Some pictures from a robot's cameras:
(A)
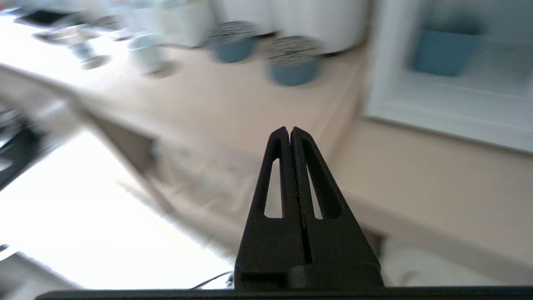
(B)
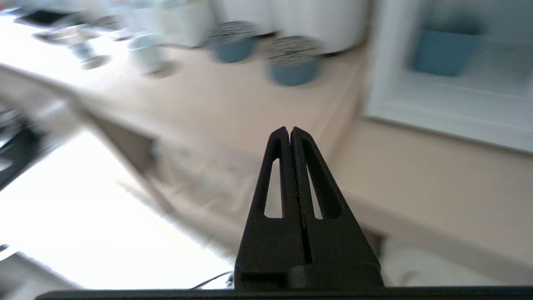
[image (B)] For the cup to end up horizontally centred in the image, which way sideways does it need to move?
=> Right
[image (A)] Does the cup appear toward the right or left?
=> Left
